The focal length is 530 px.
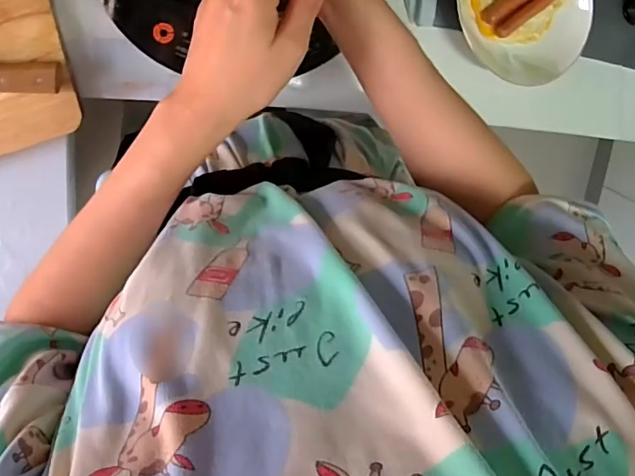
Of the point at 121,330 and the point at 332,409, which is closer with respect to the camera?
the point at 332,409

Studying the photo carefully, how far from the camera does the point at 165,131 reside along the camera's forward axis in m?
0.328

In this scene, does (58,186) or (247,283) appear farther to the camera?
(58,186)

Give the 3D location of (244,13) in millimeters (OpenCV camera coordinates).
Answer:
(-44, -138, 301)

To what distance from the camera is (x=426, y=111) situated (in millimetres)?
371

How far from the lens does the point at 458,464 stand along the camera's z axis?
0.181 meters

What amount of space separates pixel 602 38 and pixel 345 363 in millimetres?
760

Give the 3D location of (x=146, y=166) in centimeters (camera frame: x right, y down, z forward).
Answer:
(-11.3, -4.6, 33.0)

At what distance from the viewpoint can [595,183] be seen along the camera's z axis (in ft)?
5.725

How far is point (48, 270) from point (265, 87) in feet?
0.649

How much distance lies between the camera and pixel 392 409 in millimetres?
209

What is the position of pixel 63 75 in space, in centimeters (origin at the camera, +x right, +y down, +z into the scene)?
(-25.6, -15.9, 46.4)

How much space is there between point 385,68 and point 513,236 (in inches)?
6.10

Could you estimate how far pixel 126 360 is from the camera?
0.786ft

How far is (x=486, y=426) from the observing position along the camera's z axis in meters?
0.196

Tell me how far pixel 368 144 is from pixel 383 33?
0.133 m

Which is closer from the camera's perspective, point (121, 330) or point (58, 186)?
point (121, 330)

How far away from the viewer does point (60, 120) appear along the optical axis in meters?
0.489

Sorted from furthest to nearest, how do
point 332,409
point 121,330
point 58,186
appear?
1. point 58,186
2. point 121,330
3. point 332,409

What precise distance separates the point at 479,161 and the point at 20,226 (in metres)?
0.500

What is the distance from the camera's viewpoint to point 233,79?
12.36 inches

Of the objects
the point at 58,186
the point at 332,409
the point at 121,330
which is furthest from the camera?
the point at 58,186

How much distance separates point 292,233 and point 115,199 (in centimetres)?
12.8
